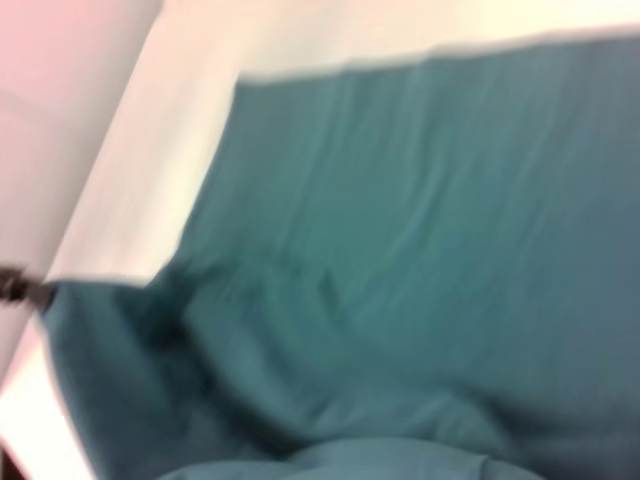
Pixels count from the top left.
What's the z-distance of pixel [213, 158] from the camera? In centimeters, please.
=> 63.4 cm
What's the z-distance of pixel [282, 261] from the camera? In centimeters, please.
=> 49.5 cm
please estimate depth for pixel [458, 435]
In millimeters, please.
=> 325 mm
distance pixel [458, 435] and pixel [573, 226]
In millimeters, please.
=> 127 mm
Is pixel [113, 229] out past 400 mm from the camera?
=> Yes
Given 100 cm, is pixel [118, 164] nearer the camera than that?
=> Yes
